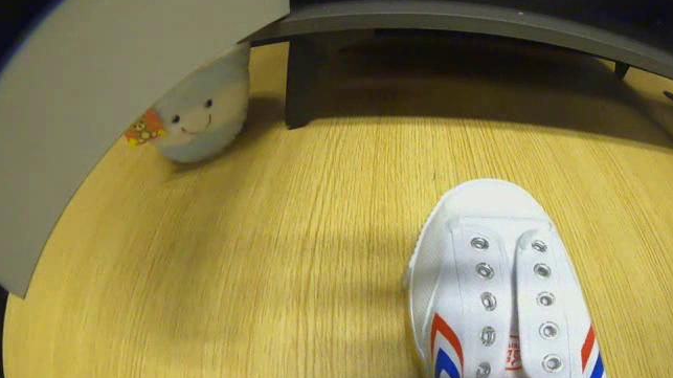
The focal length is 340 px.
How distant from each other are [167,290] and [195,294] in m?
0.029

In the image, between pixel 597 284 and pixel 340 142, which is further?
pixel 340 142

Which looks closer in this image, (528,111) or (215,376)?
(215,376)

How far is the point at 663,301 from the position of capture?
137 millimetres

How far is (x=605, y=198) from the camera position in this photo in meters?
0.211

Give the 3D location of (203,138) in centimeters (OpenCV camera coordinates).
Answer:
(-13.1, -5.9, 30.6)

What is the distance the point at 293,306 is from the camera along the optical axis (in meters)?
0.193

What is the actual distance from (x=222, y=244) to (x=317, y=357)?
11.9 centimetres

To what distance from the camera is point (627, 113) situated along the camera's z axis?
0.995ft

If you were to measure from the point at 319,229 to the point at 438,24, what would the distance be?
0.601ft

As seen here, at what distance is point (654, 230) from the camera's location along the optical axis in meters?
0.179

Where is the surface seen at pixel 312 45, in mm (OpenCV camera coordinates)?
(-31, -145, 277)

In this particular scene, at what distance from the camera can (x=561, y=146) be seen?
262 millimetres

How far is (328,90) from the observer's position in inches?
14.64

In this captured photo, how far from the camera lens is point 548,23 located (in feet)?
0.634

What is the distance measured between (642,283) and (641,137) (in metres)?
0.233

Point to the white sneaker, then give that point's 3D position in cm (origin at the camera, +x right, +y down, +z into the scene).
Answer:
(500,311), at (6.9, 5.9, 12.2)

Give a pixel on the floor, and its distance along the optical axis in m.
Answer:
(218, 290), 0.212 m
